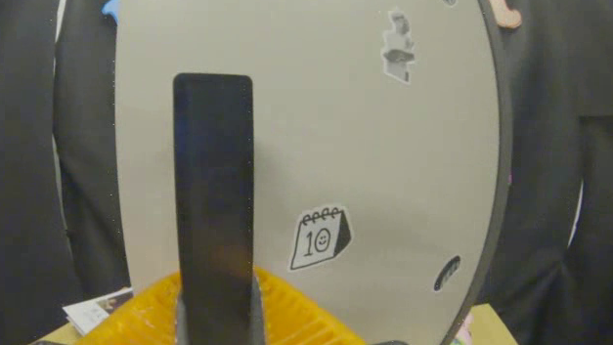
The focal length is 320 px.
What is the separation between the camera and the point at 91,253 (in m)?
0.910

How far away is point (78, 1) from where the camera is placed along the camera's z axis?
2.448 feet

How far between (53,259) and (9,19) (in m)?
0.976

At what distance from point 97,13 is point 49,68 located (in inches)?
11.41

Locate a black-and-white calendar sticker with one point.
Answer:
[320, 237]

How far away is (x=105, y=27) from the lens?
793 mm

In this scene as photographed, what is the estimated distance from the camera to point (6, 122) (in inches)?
23.87

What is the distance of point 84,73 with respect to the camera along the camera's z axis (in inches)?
31.71

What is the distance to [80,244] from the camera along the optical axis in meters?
0.895

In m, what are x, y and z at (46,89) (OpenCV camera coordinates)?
(-0.833, -0.309, 0.734)

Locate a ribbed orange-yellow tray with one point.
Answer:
[139, 324]

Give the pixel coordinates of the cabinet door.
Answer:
(325, 114)

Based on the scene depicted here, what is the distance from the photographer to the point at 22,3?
1.814 ft

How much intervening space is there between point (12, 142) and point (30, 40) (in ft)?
1.329

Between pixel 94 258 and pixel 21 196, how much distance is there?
0.381 metres

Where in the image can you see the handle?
[214, 211]

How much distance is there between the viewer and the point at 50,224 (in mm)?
786

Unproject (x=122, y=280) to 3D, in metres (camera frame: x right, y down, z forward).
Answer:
(-0.636, 0.476, 0.949)
